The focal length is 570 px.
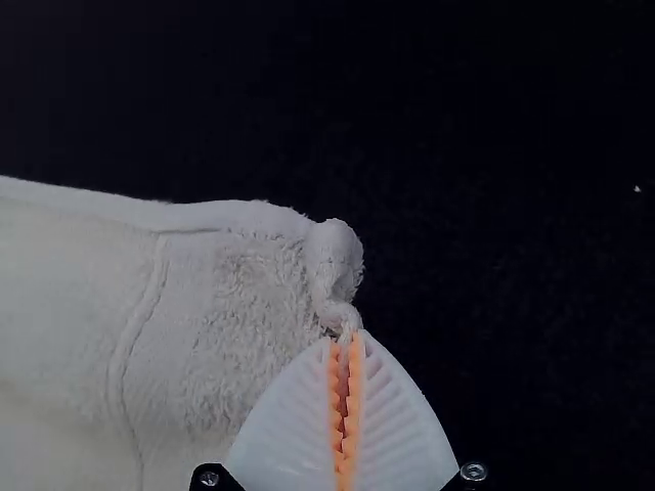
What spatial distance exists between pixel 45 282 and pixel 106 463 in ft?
0.24

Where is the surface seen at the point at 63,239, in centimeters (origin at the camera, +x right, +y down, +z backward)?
(-10.4, -0.6, -19.4)

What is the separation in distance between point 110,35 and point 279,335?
0.31 meters

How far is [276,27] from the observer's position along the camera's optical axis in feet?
0.97

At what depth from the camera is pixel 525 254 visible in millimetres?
192

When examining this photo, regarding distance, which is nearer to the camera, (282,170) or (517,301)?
(517,301)

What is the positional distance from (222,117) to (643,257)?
0.659ft

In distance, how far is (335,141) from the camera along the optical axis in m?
0.24

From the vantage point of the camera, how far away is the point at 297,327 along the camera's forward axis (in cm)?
15.4

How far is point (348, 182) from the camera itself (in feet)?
0.74

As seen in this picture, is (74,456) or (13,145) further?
(13,145)

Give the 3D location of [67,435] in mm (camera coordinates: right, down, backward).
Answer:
(-88, 59, -157)

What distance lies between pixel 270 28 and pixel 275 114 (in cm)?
7.5

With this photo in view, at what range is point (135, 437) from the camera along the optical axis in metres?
0.15

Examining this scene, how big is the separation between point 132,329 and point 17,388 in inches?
2.19

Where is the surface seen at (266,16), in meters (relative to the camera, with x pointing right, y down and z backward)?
(-0.040, -0.141, -0.304)

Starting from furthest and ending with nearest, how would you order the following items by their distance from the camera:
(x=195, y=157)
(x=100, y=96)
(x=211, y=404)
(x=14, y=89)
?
(x=14, y=89) → (x=100, y=96) → (x=195, y=157) → (x=211, y=404)

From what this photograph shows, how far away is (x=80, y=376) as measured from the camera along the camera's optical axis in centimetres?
16.5

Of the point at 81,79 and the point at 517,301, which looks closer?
the point at 517,301

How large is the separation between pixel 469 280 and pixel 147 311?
10.8 cm

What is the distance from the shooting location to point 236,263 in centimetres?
16.9

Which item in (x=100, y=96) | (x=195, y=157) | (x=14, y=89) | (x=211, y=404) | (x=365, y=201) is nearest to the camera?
(x=211, y=404)

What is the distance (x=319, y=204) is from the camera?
22.4 centimetres
